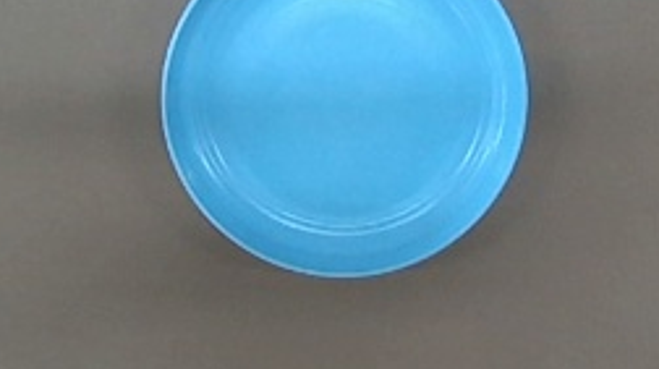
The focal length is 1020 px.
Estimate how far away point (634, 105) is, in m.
0.58
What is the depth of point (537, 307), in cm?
60.3
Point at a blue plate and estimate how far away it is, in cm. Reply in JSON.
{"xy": [343, 85], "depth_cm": 56.4}
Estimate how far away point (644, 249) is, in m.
0.60
